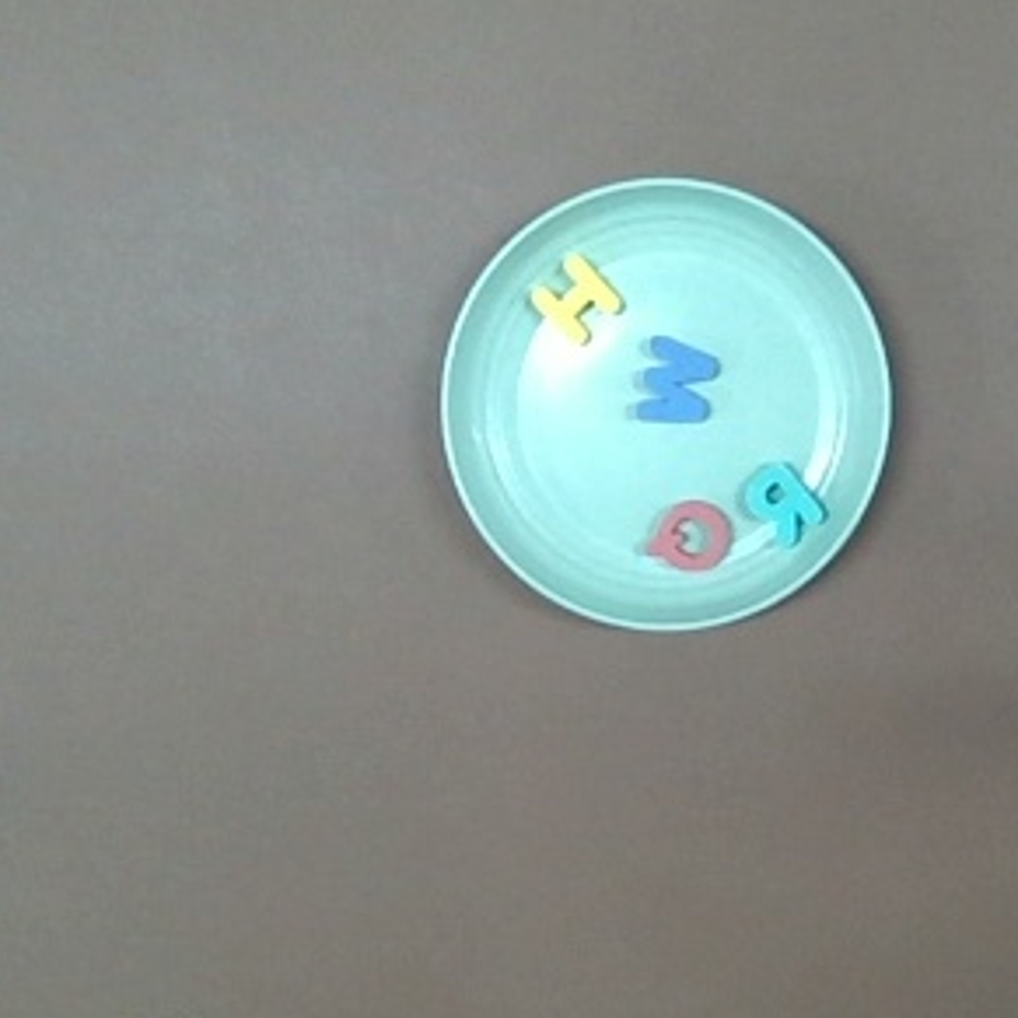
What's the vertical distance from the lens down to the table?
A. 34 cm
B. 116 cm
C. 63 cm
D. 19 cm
C
